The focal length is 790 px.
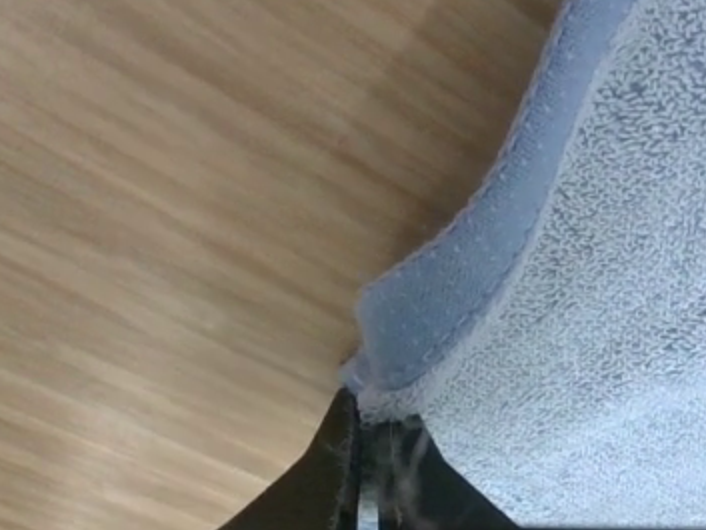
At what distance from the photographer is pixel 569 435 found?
0.523 feet

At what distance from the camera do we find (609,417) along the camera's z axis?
0.157 m

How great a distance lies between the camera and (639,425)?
15.8 centimetres

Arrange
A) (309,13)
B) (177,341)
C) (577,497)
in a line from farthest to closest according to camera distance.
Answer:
1. (577,497)
2. (177,341)
3. (309,13)

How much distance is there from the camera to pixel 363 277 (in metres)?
0.138

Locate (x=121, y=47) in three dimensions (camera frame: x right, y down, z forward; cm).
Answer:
(-3.3, -3.1, 11.8)

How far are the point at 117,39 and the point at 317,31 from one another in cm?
2.9

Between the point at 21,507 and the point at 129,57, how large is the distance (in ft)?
0.331

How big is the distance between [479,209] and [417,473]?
49mm

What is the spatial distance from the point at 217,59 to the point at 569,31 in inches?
2.04

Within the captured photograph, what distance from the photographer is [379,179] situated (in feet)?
0.422

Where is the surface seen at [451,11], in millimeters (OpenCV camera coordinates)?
(14, -37, 115)

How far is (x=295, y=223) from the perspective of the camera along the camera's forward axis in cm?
13.2

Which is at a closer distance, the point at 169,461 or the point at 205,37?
the point at 205,37

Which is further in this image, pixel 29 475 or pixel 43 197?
pixel 29 475

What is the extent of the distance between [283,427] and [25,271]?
5.5 cm

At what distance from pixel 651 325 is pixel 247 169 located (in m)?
0.080

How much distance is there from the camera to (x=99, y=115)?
123 millimetres

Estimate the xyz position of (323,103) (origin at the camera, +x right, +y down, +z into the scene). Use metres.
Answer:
(-0.004, -0.025, 0.122)

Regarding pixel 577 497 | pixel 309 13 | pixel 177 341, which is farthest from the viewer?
pixel 577 497

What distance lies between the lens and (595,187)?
13.0 centimetres

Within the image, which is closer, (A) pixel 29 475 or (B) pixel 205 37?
(B) pixel 205 37

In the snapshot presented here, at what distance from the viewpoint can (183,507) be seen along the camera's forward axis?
0.546 ft
